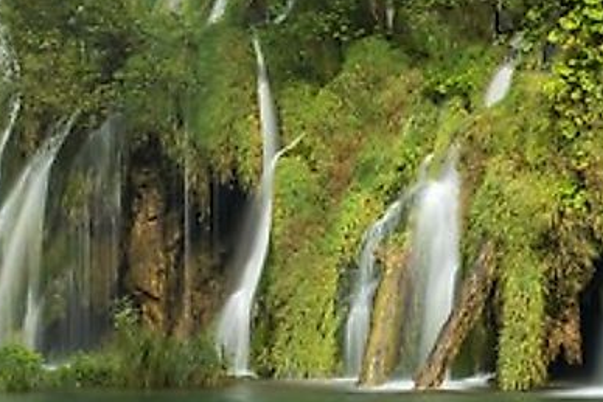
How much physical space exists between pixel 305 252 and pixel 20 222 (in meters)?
5.97

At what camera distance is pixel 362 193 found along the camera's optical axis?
68.6 feet

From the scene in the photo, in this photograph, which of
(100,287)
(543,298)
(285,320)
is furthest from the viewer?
(100,287)

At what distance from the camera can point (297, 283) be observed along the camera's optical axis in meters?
21.3

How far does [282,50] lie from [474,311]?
29.5 ft

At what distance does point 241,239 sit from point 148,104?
110 inches

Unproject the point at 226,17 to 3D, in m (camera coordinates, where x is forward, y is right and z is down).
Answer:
(26.95, -1.38, -3.39)

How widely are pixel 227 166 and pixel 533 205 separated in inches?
299

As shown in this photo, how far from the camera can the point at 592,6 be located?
18.9 meters

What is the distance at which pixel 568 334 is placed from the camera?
17524 mm

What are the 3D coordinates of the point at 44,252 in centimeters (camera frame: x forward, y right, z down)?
(2507, -435, 88)

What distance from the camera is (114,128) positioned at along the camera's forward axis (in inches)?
998

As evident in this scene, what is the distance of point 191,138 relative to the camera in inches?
957

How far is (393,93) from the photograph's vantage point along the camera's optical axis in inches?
922

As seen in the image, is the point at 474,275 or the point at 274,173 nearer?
the point at 474,275

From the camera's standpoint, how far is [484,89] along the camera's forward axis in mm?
21534

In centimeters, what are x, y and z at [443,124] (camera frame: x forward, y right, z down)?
(2081, 206, -111)

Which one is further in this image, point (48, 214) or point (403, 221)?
point (48, 214)

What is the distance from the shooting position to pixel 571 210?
57.7ft

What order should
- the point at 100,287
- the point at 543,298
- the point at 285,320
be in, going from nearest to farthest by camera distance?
the point at 543,298
the point at 285,320
the point at 100,287

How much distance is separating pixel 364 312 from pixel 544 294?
10.7 feet

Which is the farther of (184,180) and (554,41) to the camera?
(184,180)

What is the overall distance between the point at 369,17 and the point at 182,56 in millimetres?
3574
